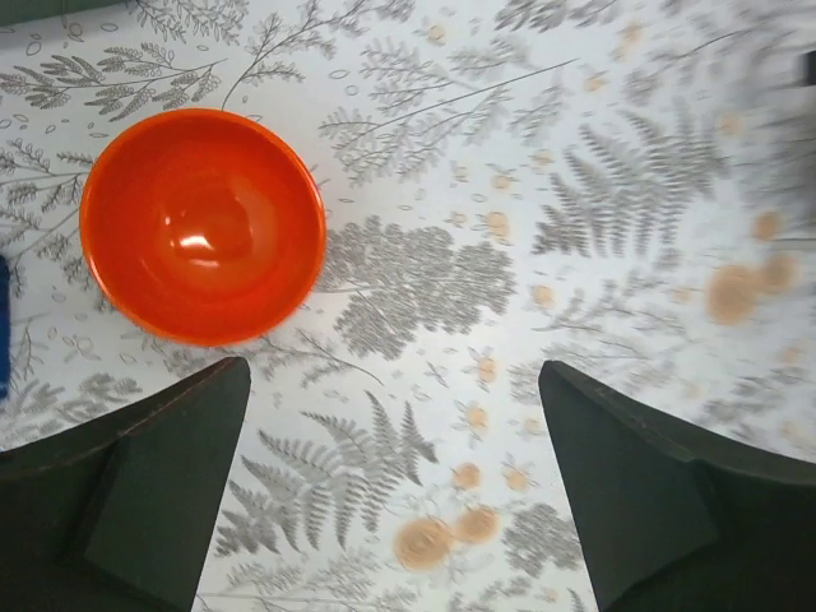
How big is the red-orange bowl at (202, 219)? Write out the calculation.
True size ≈ 10.9 cm
Edges: (80, 226), (324, 226)
Size in pixels = 324 − 80 = 244 px
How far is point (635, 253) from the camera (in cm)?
34.5
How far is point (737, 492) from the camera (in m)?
0.064
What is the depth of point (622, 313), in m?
0.351
